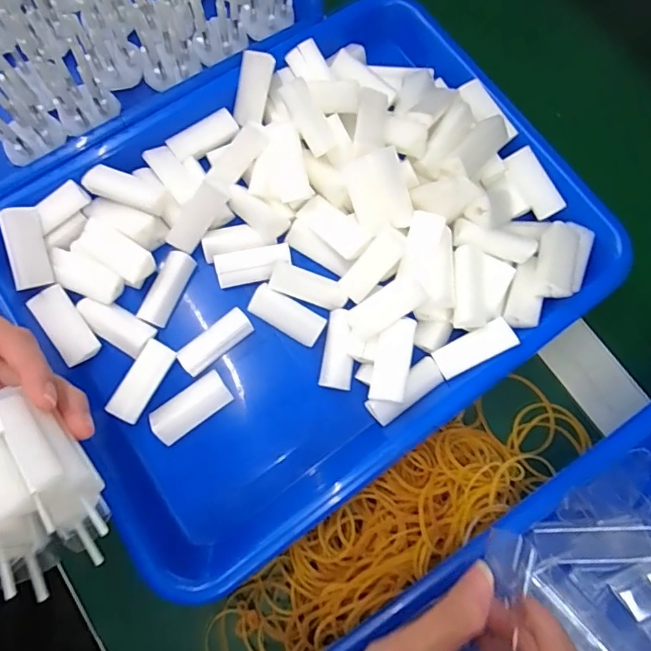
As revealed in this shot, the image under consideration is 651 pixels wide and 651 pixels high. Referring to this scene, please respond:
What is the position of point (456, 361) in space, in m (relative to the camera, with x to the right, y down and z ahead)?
(0.074, 0.020, 0.282)

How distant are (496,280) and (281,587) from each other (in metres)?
0.211

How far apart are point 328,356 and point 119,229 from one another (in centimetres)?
14.3

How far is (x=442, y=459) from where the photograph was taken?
0.905ft

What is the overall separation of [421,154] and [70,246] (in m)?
0.216

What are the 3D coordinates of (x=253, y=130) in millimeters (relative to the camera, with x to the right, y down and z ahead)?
(-43, -117, 274)

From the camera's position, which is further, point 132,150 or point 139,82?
point 139,82

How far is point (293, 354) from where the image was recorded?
0.951 ft

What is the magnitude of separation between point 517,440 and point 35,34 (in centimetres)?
41.1

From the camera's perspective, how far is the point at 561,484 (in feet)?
0.887

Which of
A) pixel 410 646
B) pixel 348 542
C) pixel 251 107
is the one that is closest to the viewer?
pixel 410 646

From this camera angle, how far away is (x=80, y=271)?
271 millimetres

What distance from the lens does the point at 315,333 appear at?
29.0 cm

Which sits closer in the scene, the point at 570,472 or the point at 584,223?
the point at 570,472

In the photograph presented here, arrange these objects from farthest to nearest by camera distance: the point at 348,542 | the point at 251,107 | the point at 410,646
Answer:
the point at 251,107, the point at 348,542, the point at 410,646

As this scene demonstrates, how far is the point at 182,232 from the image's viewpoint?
0.912 ft

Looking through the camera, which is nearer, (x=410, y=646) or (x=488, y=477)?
(x=410, y=646)

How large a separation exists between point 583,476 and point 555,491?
1.7cm

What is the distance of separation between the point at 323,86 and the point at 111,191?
0.457ft

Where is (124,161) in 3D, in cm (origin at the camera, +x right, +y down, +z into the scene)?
(-12.4, -10.1, 27.9)

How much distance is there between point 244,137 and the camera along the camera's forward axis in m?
0.275

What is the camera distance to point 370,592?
25.8 cm

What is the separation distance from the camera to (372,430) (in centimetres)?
28.5
